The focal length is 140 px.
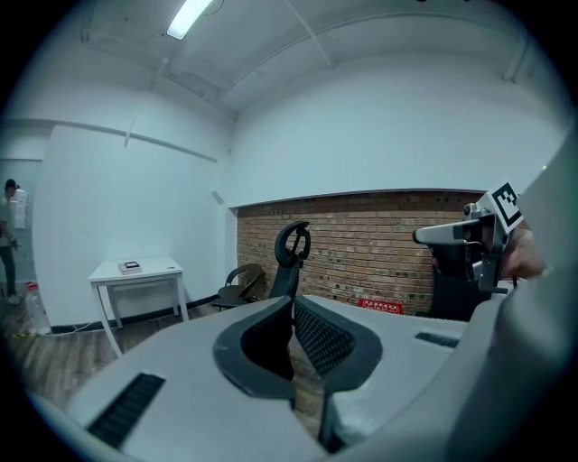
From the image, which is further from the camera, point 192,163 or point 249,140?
point 249,140

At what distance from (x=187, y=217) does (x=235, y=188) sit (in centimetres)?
77.3

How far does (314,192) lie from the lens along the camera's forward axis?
120.4 centimetres

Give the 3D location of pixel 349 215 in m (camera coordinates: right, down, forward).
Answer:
(0.526, -0.128, 1.160)

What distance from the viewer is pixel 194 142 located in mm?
1467

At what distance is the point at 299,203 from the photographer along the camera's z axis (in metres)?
1.438

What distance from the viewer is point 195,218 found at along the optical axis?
1.638 metres

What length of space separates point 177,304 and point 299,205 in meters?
2.017

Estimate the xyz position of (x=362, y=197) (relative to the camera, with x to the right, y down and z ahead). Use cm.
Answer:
(62.8, -28.5, 110.4)

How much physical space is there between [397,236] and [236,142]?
2.488 meters

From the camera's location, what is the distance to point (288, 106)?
1377mm

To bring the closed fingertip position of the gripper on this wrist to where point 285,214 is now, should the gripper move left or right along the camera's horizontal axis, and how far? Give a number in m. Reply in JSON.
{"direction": "left", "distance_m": 0.067}

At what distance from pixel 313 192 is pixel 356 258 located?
0.702 metres

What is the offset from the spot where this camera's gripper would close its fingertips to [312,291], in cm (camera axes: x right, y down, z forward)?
(20.8, 58.4, 122.0)

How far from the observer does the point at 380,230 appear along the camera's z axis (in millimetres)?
1025

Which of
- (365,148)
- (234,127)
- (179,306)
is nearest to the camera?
(365,148)

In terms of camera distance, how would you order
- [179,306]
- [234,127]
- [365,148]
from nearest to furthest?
[365,148] → [179,306] → [234,127]

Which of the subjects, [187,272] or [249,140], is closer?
[187,272]

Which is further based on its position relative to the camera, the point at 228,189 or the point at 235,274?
the point at 228,189

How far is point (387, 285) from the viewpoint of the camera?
38.40 inches

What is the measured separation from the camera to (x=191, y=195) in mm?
1574

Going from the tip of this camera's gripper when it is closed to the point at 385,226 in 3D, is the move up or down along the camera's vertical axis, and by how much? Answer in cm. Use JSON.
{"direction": "up", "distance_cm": 7.5}

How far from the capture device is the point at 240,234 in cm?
196.5

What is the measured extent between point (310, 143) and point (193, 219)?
171.7 centimetres

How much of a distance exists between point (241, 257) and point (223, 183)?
118.3 cm

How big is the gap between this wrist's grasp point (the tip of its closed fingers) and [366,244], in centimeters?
116.7

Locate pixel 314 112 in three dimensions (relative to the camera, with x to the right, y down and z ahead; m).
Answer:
(0.254, -1.264, 1.192)
